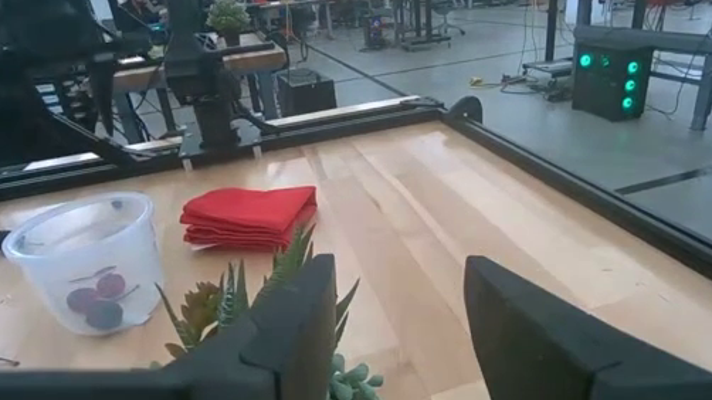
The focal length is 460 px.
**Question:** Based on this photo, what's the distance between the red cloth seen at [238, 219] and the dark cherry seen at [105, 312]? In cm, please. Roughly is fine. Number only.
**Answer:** 15

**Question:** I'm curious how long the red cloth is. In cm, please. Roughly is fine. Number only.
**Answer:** 14

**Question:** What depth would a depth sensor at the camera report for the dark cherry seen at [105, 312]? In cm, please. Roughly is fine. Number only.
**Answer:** 37

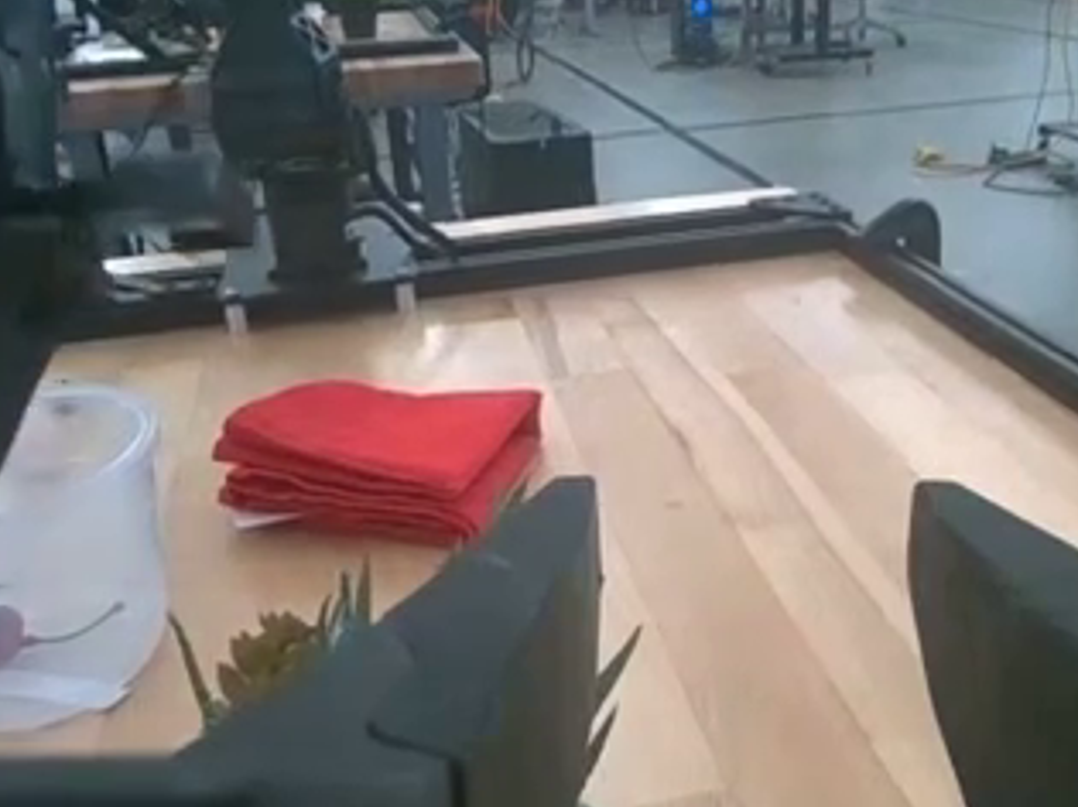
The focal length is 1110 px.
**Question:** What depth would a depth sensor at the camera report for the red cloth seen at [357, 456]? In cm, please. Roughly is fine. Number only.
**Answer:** 48

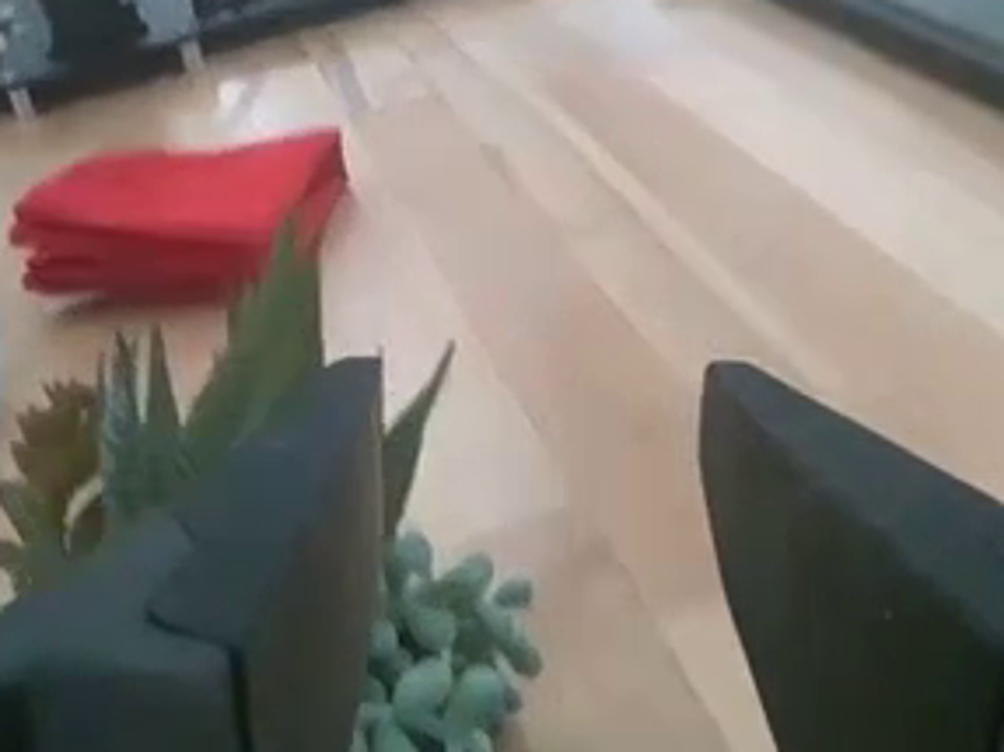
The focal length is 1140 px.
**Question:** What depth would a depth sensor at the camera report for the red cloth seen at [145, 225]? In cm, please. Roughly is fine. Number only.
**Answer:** 46

